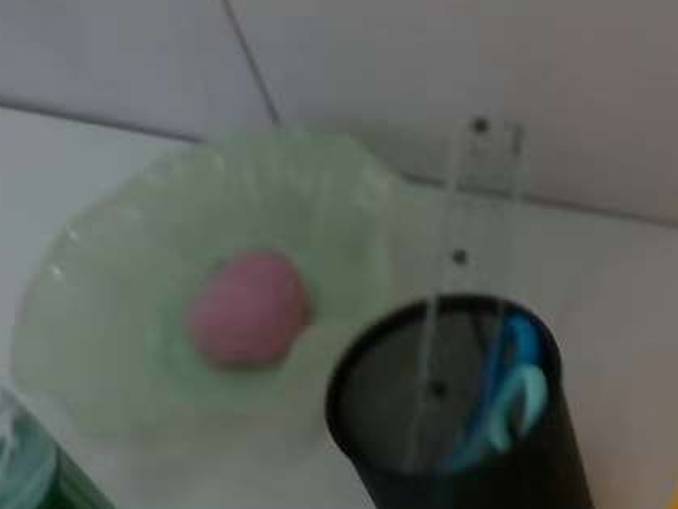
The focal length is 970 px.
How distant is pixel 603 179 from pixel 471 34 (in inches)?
3.88

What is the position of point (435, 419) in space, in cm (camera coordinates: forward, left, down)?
(36.6, -3.7, 6.3)

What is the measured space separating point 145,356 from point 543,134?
0.772 ft

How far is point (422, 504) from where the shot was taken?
322mm

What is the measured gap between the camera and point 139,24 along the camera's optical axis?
0.638 m

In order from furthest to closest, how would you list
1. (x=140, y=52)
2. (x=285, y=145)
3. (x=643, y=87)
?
(x=140, y=52) → (x=285, y=145) → (x=643, y=87)

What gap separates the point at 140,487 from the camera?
18.98 inches

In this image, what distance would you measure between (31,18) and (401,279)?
14.85 inches

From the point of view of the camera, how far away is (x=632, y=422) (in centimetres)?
41.9

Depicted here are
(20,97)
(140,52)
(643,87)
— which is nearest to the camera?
(643,87)

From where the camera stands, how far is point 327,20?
52.5cm

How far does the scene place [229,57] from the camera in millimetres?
603

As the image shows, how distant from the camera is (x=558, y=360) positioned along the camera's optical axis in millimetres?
323

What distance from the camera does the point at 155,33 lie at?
632 mm

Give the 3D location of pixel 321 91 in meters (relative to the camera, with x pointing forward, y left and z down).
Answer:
(0.573, 0.010, -0.095)

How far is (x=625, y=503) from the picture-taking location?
1.289ft

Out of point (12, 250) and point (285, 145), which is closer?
point (285, 145)

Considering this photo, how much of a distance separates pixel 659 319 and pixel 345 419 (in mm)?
185

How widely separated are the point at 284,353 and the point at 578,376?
143 millimetres

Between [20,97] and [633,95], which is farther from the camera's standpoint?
[20,97]

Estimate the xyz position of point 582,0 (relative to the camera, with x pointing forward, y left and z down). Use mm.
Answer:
(422, -103, -107)

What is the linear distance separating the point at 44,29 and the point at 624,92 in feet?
1.463

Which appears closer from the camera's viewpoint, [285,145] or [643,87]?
[643,87]
